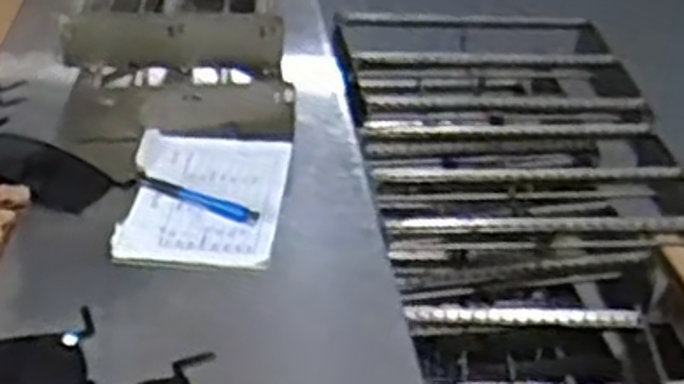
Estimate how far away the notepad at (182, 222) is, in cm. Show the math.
Endpoints: (115, 224), (277, 224)
Actual span: about 14.3 cm
Apparent span = 277 - 115 = 162 px
Focal length: about 1110 px
Distance = focal length * actual span / apparent span = 1110 * 14.3 / 162 = 98.0 cm
